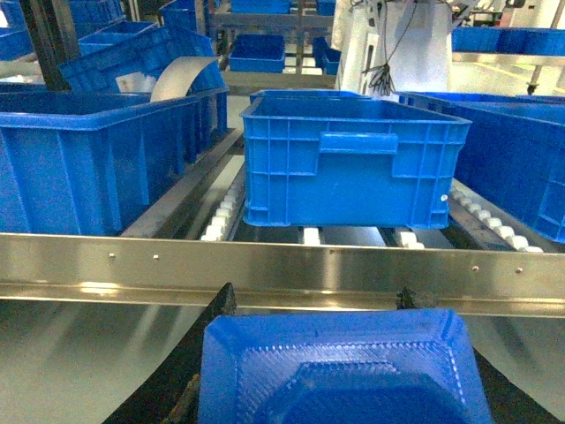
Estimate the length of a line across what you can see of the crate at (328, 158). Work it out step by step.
Real size ≈ 29.7 cm
Edges: (245, 157), (457, 160)
Apparent size = √((457 - 245)² + (160 - 157)²) = 212 px
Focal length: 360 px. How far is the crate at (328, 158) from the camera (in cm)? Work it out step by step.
Distance = focal length · real size / apparent size = 360 · 29.7 / 212 = 50.4 cm
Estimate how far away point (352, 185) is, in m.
0.509
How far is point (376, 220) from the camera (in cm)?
53.5
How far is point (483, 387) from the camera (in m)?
0.062
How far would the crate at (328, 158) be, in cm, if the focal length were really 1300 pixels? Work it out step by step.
Distance = focal length · real size / apparent size = 1300 · 29.7 / 212 = 182.1 cm
